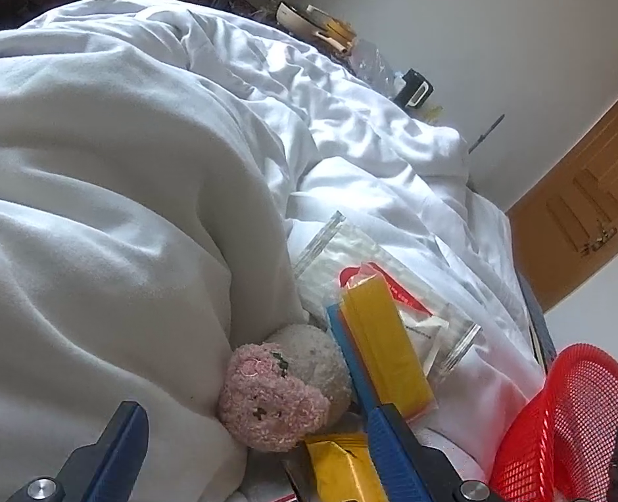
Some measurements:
Need the farther of pixel 73,346 and pixel 227,60 from the camera.
pixel 227,60
How long would a straight line from pixel 73,346 to pixel 27,495 be (centimetres)? Number only.
6.7
Does pixel 459,457 appear deeper in the image than pixel 144,363? Yes or no?
yes
Of pixel 44,148 and pixel 27,495, which is a longer way from the camera?
pixel 44,148
